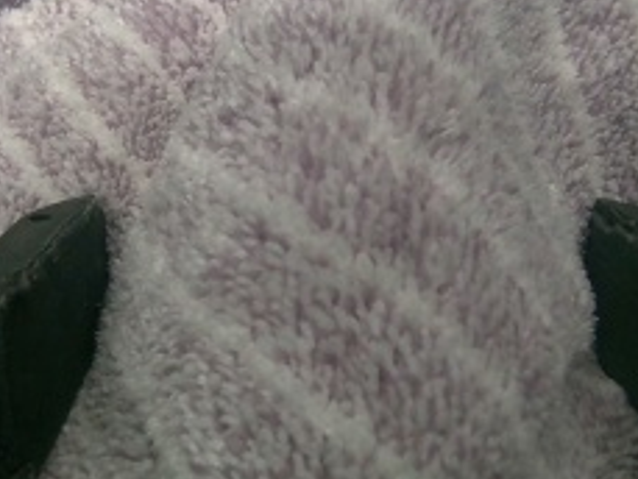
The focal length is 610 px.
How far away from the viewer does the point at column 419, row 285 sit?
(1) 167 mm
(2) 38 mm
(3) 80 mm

3

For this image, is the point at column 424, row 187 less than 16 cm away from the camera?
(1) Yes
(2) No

1

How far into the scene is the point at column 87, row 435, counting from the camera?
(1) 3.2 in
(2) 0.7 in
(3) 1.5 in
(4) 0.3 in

1

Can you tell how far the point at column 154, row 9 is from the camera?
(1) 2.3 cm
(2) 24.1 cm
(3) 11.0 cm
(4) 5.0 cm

3

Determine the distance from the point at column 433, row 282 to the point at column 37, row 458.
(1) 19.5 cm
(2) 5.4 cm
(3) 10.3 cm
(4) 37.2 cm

2

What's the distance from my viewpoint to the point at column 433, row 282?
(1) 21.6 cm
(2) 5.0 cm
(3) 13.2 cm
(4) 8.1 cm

4

